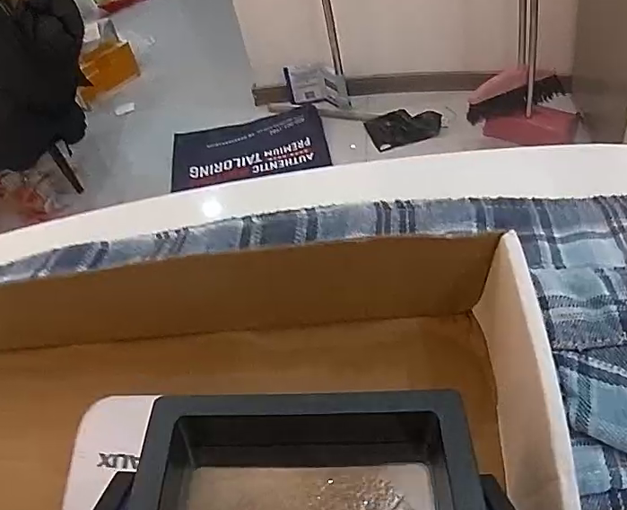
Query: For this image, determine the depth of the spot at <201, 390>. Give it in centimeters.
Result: 17
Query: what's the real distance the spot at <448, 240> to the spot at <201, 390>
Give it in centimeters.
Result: 9
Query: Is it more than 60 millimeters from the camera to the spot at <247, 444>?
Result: Yep.
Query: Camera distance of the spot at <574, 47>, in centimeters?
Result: 135
